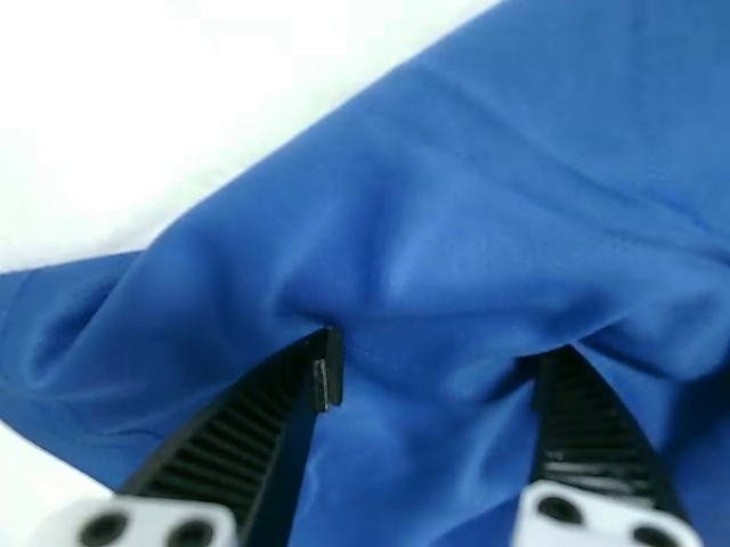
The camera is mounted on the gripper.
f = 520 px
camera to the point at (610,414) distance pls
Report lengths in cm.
roughly 9.3 cm
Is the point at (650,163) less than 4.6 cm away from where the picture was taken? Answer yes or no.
no
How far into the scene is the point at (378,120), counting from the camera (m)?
roughly 0.088 m
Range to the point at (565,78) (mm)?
roughly 85 mm
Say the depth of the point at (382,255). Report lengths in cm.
roughly 9.9 cm
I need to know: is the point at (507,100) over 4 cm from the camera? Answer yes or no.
yes
